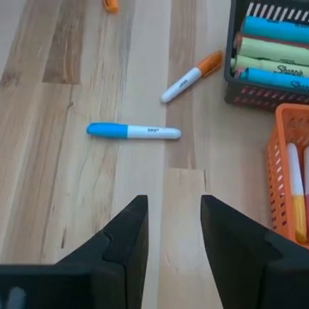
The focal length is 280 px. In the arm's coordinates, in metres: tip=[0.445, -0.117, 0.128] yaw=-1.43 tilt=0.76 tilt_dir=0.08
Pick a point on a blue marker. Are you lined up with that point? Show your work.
Blue marker: at (132, 130)
Spot straight below the gripper: (151, 240)
Error right in the picture ≈ -0.018 m
Error up in the picture ≈ 0.097 m
Picture right, in the arm's axes = (cos(yaw), sin(yaw)) = (cos(-1.43), sin(-1.43)) = (0.140, -0.990)
Picture up, in the arm's axes = (-sin(yaw), cos(yaw)) = (0.990, 0.140)
Move = error right × picture right + error up × picture up = -0.018 × (0.140, -0.990) + 0.097 × (0.990, 0.140) = (0.094, 0.031) m
Goal = tip + move = (0.445, -0.117) + (0.094, 0.031) = (0.539, -0.086) m
Length of the move = √(0.094² + 0.031²) = 0.099 m
Lined up (within 0.02 m)? 0.099 ≥ 0.02, so no
